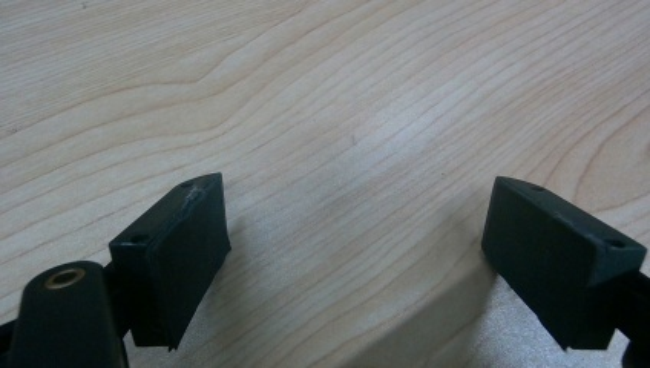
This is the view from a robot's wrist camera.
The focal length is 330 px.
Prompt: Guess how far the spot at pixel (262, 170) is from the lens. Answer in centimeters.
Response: 11.3 cm

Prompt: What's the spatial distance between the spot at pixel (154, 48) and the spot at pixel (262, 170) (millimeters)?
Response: 78 mm

